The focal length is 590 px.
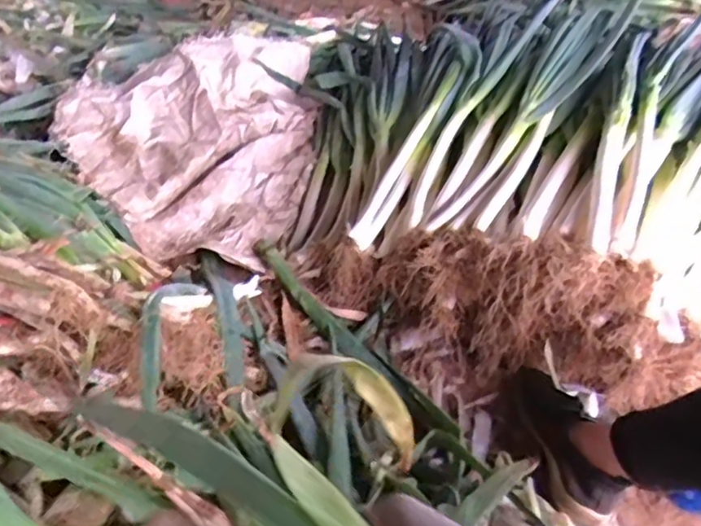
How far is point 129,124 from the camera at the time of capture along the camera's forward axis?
134.0 centimetres

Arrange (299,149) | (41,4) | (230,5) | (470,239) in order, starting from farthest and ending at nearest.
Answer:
(230,5) > (41,4) > (299,149) > (470,239)

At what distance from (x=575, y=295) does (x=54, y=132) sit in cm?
108.4

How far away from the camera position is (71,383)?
690 mm

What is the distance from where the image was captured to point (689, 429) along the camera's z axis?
619mm

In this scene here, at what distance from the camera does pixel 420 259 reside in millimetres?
953

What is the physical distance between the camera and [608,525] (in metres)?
0.747

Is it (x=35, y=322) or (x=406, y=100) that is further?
(x=406, y=100)

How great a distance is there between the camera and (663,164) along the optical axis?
976mm

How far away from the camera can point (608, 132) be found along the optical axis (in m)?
0.952

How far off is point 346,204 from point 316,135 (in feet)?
0.947

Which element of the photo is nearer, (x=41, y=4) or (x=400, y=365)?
(x=400, y=365)

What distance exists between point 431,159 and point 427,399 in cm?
48.8

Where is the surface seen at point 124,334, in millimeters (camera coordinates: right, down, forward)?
(-259, 82, 679)

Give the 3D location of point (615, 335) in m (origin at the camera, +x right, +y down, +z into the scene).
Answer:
(0.366, 0.100, 0.816)

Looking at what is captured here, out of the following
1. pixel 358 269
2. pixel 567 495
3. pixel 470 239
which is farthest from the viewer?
pixel 358 269

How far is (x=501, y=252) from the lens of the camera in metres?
0.873

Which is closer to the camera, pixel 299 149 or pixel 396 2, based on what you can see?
pixel 299 149

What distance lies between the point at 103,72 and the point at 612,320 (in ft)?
4.139

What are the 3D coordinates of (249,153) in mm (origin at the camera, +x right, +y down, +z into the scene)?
(-225, -244, 1319)

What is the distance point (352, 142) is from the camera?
1.327 meters

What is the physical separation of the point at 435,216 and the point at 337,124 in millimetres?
480

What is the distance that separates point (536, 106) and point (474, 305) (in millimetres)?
430
